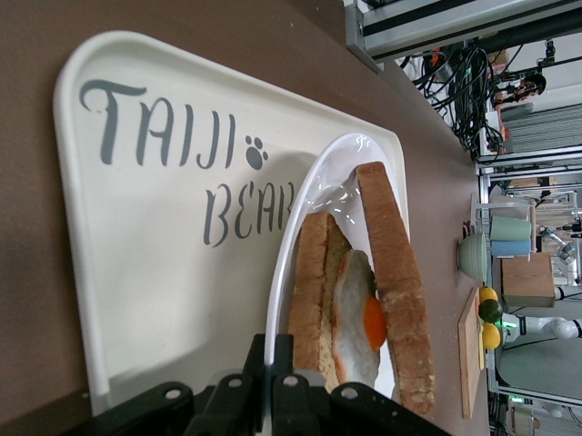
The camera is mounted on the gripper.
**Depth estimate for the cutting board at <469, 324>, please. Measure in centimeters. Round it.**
In this image, the depth of the cutting board at <469, 324> is roughly 89 cm.

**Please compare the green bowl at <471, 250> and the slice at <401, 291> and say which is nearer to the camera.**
Between the green bowl at <471, 250> and the slice at <401, 291>, the one closer to the camera is the slice.

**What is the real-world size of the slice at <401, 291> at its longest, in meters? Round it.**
The real-world length of the slice at <401, 291> comes to approximately 0.14 m.

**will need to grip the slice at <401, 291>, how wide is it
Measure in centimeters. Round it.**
Measured across, the slice at <401, 291> comes to 2 cm.

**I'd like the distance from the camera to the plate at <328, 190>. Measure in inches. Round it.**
The camera is separated from the plate at <328, 190> by 9 in.

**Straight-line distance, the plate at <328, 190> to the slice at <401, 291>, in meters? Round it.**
In the real scene, the plate at <328, 190> and the slice at <401, 291> are separated by 0.08 m, point to point.

